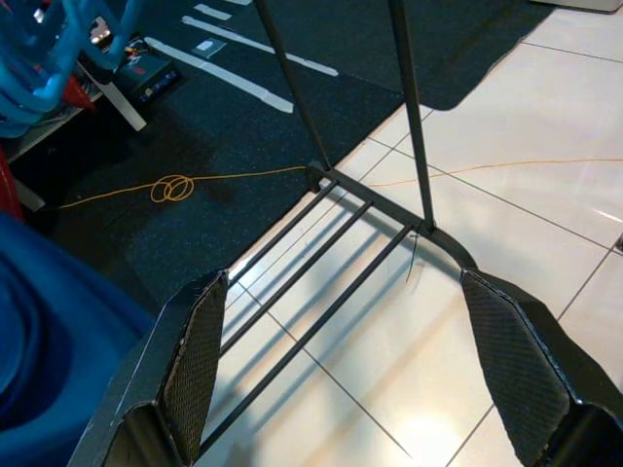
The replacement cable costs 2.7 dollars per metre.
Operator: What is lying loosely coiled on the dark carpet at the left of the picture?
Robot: A thin orange cable
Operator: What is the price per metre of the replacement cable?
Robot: 2.7 dollars
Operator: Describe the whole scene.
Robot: A gripper with two black textured fingers is held over a black metal rack with parallel bars, which stands on a glossy white tiled floor. Beyond it is a dark carpet with pale strips of tape, and a thin orange cable runs across both surfaces. Blue plastic objects fill parts of the left side.
Operator: Please report how much more distance separates the camera from pixel (531, 163) than from pixel (314, 325).
Robot: 18.9 cm
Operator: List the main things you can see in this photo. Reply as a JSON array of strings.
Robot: ["white tiled floor", "dark carpet", "black metal rack", "thin orange cable", "two black gripper fingers", "blue plastic objects", "strips of pale tape"]
Operator: Can you tell how far pixel (414, 326) is from the camera?
Robot: 79.4 cm
